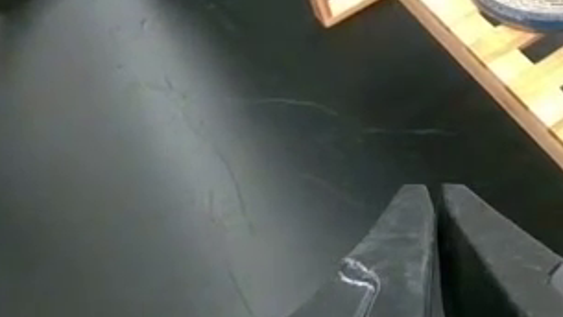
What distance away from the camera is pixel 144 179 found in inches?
18.73

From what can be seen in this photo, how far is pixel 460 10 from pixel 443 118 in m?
0.18

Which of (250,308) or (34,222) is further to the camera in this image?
(34,222)

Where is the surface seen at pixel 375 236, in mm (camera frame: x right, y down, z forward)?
(13, 11, 82)

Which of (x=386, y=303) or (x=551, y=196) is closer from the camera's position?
(x=386, y=303)

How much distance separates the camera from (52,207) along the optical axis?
1.594 ft

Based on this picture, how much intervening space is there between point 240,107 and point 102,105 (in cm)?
12.1

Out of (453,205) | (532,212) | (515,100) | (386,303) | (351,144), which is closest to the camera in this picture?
(386,303)

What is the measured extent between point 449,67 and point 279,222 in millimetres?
176

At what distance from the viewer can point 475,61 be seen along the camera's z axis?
254 mm

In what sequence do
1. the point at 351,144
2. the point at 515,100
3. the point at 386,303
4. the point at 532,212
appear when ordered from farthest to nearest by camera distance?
the point at 351,144
the point at 532,212
the point at 515,100
the point at 386,303

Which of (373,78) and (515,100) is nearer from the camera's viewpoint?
(515,100)

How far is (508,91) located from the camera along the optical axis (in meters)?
0.24

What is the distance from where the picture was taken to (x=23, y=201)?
496mm

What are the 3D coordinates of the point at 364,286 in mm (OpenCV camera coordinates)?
(10, 14, 68)

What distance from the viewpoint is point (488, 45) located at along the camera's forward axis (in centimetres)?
25.0

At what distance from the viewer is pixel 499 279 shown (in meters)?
0.07

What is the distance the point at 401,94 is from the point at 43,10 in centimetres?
36.6

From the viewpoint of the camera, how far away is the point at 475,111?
42.8 cm

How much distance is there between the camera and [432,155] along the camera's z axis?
419 millimetres

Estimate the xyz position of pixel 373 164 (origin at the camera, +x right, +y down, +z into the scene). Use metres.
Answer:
(0.067, 0.005, 0.429)

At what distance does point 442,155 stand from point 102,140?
10.55 inches
